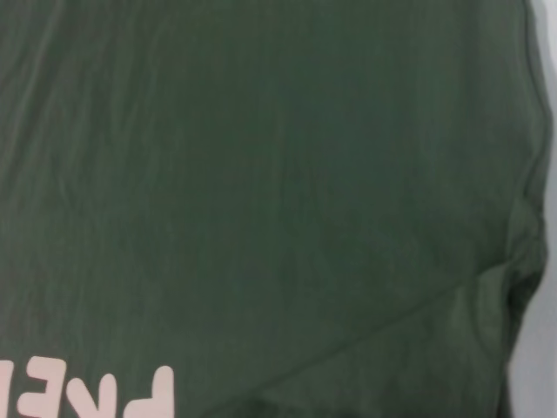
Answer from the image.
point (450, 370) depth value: 20.3 centimeters
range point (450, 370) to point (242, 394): 9.3 centimeters
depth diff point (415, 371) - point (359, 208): -3.4 centimeters
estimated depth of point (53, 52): 39.7 centimeters
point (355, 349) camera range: 22.2 centimeters
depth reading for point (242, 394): 24.0 centimeters
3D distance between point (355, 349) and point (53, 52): 31.9 centimeters
